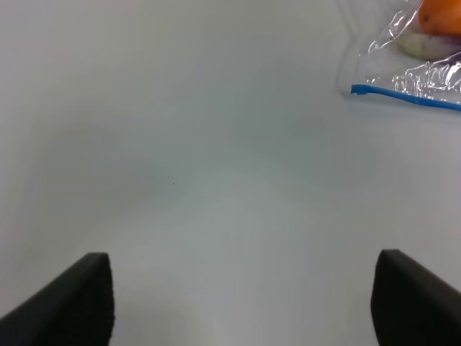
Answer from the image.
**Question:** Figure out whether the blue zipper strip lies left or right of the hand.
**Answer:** Right.

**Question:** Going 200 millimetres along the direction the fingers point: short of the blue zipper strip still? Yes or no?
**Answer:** Yes.

